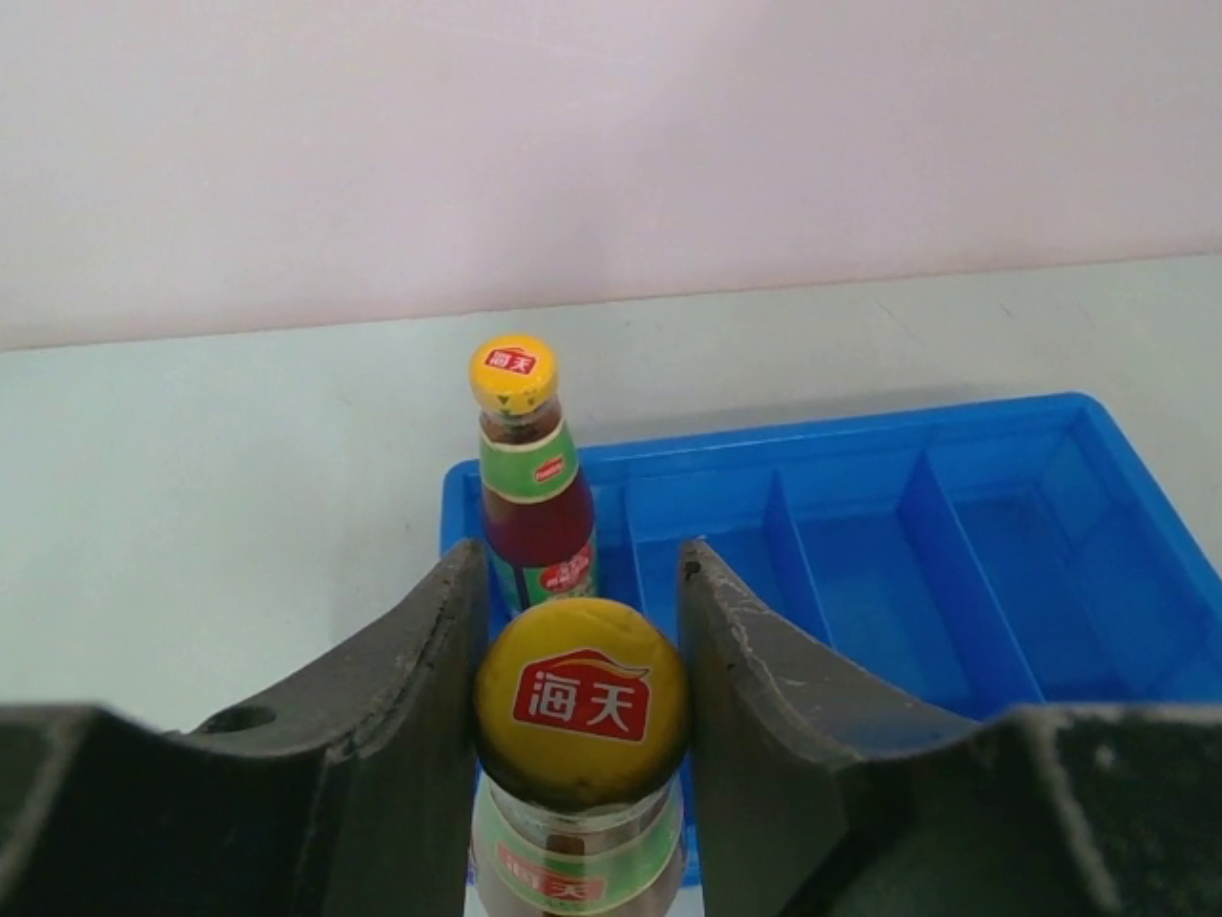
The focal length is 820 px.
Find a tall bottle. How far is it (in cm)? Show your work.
Pixel: (537, 491)
Opposite edges: (484, 481), (577, 459)
Apparent size = sqrt((577 - 484)**2 + (481 - 459)**2) = 96 px
Actual size ~ 4.0 cm
Distance from the camera = focal length * actual size / apparent size = 820 * 4.0 / 96 = 34.2 cm
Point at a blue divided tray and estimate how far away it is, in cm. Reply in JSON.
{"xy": [957, 535], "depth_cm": 41.5}
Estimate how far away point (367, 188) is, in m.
0.540
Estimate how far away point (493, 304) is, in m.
0.623
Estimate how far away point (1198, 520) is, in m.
0.482
